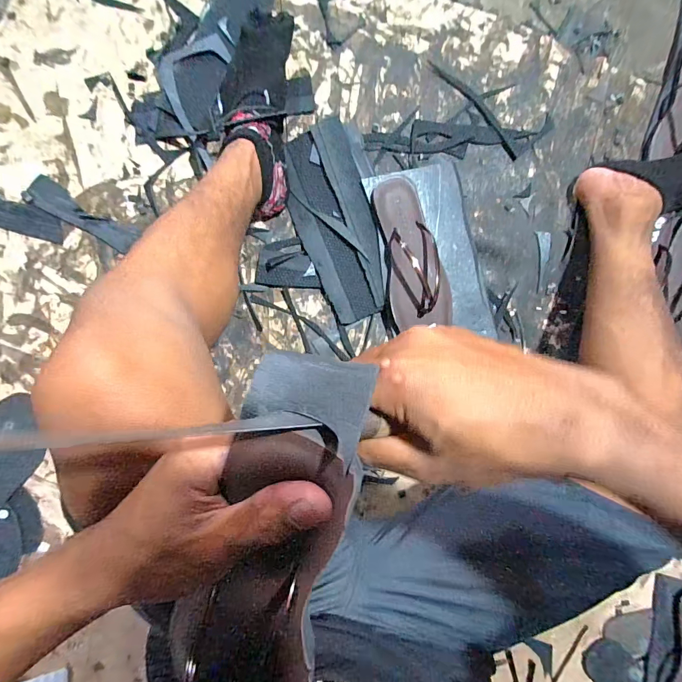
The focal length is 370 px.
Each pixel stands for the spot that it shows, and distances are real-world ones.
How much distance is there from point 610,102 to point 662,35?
0.479 ft

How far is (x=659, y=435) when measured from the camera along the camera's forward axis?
16.2 centimetres

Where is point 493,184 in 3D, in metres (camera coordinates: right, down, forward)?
(0.232, -0.237, 0.566)

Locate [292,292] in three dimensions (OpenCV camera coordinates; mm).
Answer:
(-70, -71, 544)

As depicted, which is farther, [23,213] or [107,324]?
[23,213]

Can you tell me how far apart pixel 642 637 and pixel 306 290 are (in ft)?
2.415

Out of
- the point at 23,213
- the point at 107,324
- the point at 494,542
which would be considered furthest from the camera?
the point at 23,213

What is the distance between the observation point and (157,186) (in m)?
0.538

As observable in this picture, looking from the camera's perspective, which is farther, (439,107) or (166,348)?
(439,107)

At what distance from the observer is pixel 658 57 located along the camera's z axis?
1.900ft

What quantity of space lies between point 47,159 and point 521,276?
708mm

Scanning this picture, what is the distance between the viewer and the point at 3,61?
513 millimetres

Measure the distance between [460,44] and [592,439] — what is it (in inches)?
24.87

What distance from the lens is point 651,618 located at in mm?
568

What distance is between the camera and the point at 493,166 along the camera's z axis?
0.564m

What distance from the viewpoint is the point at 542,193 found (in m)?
0.563

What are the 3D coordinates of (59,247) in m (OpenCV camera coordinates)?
(-0.403, -0.134, 0.534)

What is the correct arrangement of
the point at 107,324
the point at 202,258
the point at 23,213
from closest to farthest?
the point at 107,324 → the point at 202,258 → the point at 23,213

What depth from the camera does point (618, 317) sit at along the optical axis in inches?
17.66

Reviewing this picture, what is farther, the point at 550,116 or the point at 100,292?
the point at 550,116

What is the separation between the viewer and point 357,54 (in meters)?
0.549

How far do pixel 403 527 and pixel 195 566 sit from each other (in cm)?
28.7

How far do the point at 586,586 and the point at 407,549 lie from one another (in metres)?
0.176
